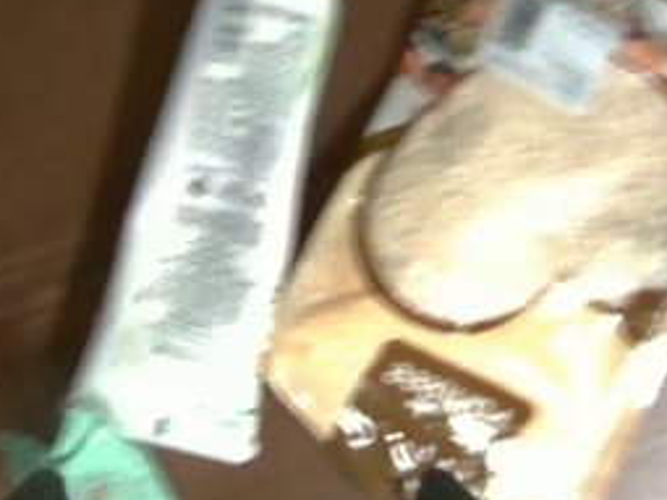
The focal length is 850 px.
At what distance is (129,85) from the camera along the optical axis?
13.59 inches

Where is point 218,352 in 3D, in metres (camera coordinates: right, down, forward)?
(-0.044, 0.038, 0.321)

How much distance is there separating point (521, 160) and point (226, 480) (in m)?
0.178

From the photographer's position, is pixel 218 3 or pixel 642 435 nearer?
pixel 218 3

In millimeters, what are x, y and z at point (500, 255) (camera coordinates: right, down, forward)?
(64, 2, 344)

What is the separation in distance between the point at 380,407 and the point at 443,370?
0.094 ft

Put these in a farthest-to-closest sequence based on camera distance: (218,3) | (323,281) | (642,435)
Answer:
(642,435)
(323,281)
(218,3)

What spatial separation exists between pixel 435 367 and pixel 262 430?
77 mm

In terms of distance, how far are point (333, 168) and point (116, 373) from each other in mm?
120

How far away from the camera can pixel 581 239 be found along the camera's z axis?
0.350 metres

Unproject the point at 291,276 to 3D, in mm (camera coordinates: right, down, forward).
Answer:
(-18, 10, 347)

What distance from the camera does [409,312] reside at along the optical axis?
0.340 metres

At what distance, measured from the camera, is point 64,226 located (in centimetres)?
34.6

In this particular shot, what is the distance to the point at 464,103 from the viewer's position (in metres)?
0.339

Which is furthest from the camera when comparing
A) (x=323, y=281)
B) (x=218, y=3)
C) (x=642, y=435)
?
(x=642, y=435)

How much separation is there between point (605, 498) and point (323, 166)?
0.180m

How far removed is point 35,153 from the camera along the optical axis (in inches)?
13.51

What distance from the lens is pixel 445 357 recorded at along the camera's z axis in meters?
0.343

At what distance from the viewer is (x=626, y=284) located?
1.155ft

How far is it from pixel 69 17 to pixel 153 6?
1.40 inches

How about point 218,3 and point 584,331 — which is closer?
point 218,3

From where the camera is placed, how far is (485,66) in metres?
0.339

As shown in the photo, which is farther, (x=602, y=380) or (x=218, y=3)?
(x=602, y=380)
